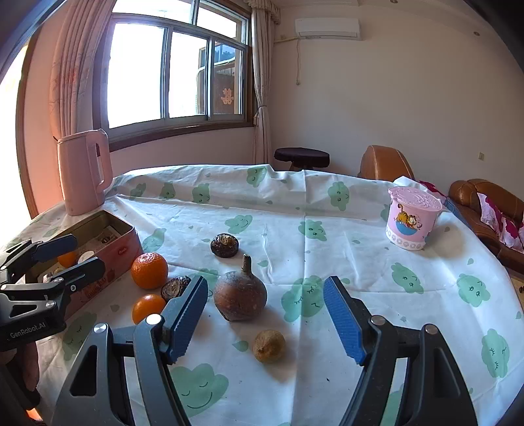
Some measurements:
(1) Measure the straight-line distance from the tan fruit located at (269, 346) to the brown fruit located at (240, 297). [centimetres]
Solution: 5
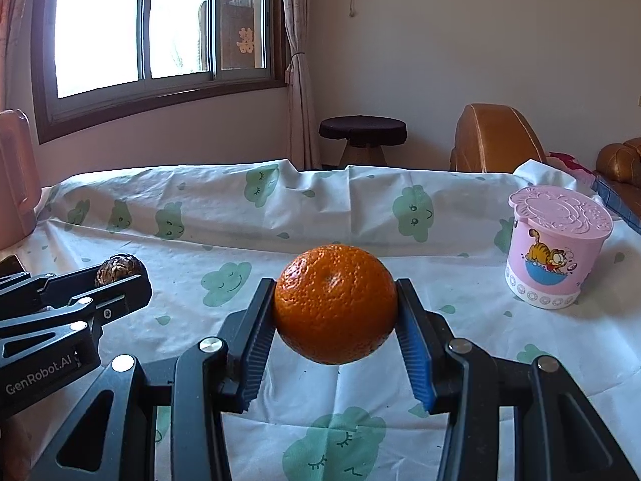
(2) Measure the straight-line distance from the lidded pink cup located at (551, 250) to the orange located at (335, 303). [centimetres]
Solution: 20
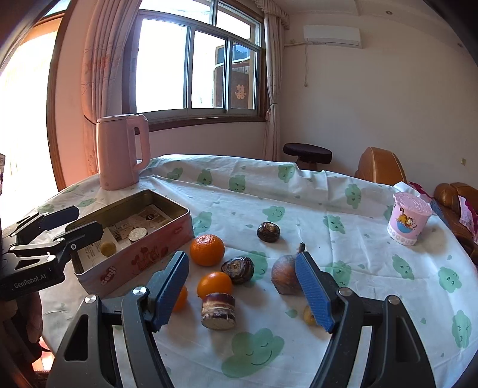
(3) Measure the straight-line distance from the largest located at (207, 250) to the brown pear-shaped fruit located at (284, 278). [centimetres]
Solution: 10
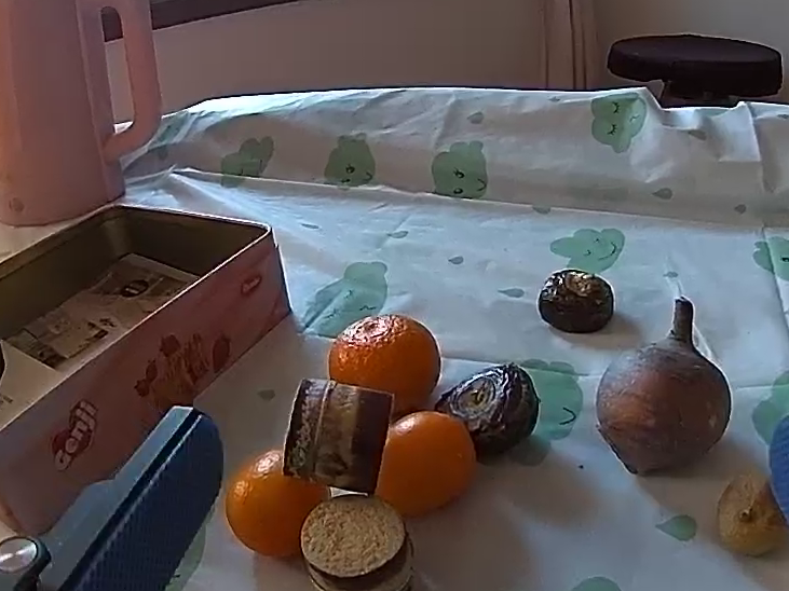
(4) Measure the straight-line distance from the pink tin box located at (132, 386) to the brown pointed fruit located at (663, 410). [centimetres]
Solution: 21
